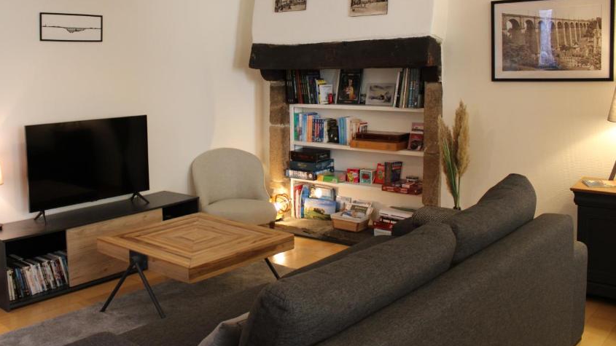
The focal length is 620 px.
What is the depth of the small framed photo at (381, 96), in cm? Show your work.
Edge pixels: (365, 95), (394, 95)
Real size ≈ 23.9 cm
Size in pixels = 394 - 365 = 29 px
Distance = focal length · real size / size in pixels = 620 · 23.9 / 29 = 511.0 cm
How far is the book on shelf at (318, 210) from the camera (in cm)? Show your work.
Edge pixels: (303, 207), (336, 210)
Real size ≈ 30.5 cm
Size in pixels = √((336 - 303)² + (210 - 207)²) = 33 px
Distance = focal length · real size / size in pixels = 620 · 30.5 / 33 = 573.0 cm
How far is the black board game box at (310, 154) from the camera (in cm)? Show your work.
Edge pixels: (289, 154), (330, 154)
Real size ≈ 37.3 cm
Size in pixels = 330 - 289 = 41 px
Distance = focal length · real size / size in pixels = 620 · 37.3 / 41 = 564.0 cm
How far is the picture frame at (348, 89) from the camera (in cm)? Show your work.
Edge pixels: (351, 69), (347, 104)
Real size ≈ 30.8 cm
Size in pixels = √((351 - 347)² + (104 - 69)²) = 35 px
Distance = focal length · real size / size in pixels = 620 · 30.8 / 35 = 545.6 cm
